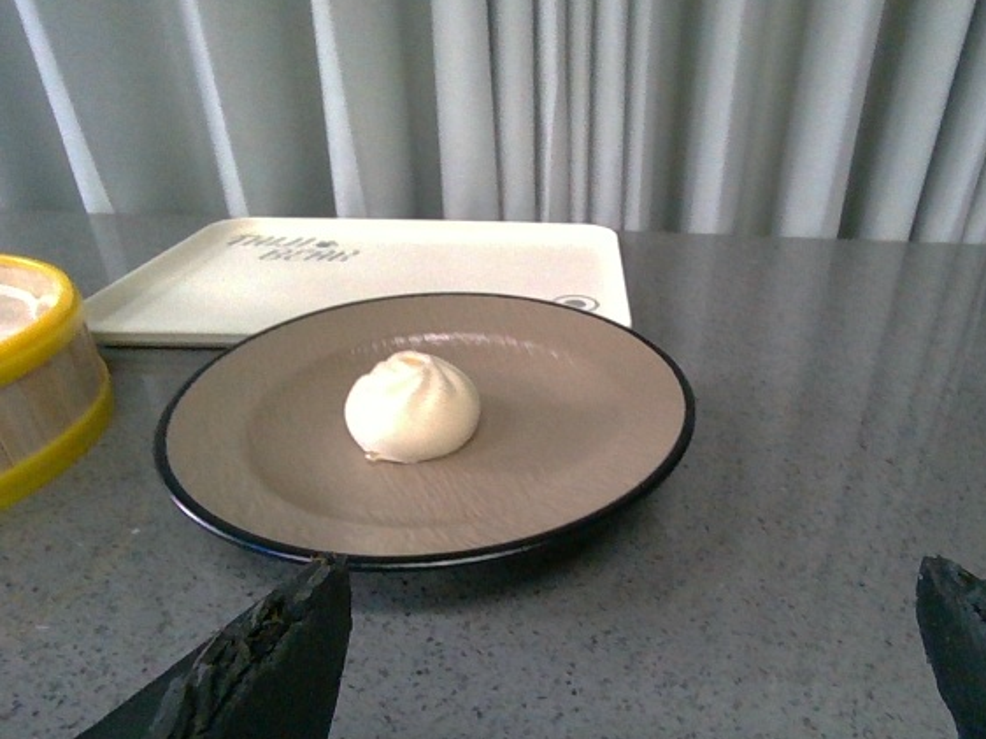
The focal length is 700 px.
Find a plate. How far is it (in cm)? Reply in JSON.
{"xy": [586, 420], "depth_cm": 32.5}
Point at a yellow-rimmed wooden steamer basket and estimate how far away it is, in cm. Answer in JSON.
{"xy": [57, 397], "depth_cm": 32.5}
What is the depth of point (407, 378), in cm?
29.1
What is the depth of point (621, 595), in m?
0.264
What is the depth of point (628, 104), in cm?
64.5
